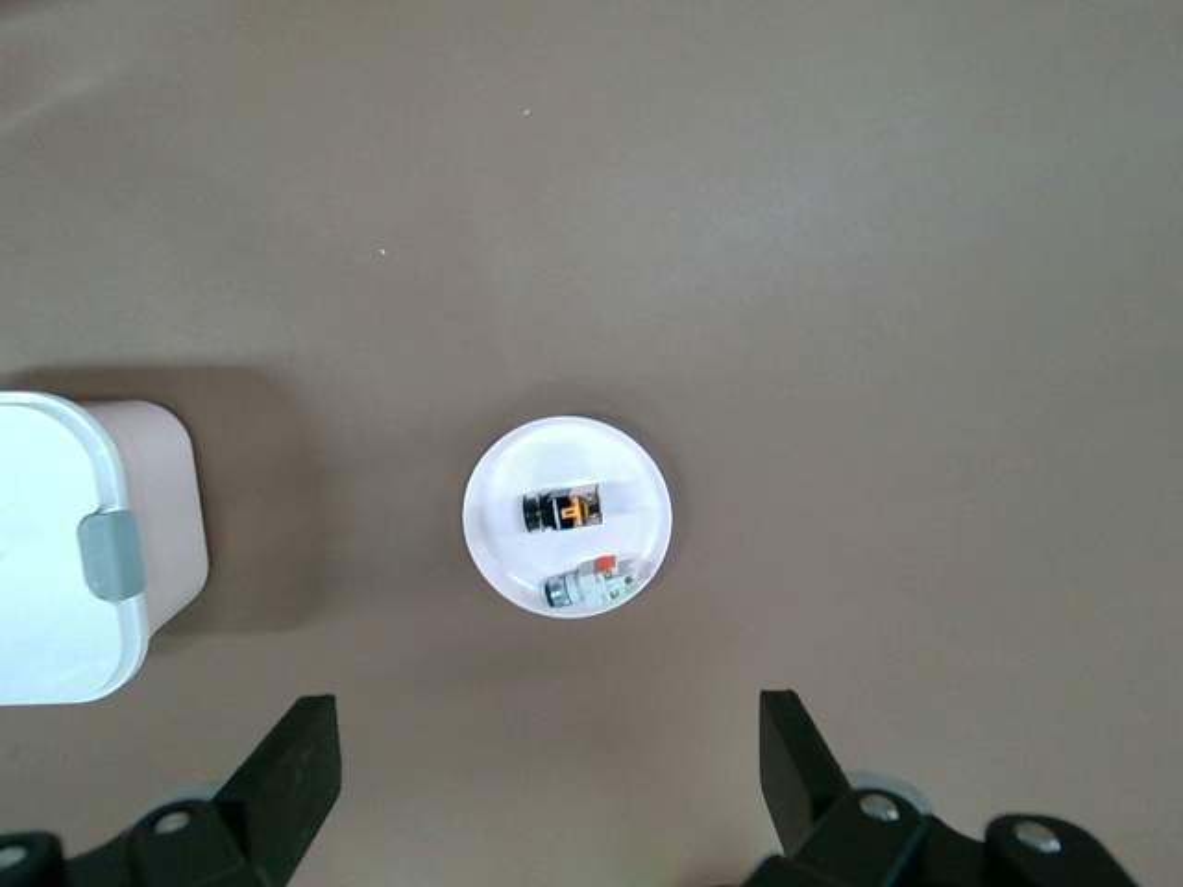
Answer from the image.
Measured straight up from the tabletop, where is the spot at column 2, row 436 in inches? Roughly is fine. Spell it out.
Six inches.
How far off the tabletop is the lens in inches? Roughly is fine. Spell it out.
Twenty-four inches.
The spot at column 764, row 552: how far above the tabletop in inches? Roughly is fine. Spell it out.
Zero inches.
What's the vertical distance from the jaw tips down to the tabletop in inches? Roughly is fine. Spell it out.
Nineteen inches.
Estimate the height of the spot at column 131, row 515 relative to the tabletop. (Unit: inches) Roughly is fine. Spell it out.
Six inches.
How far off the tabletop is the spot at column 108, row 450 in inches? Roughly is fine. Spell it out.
Six inches.
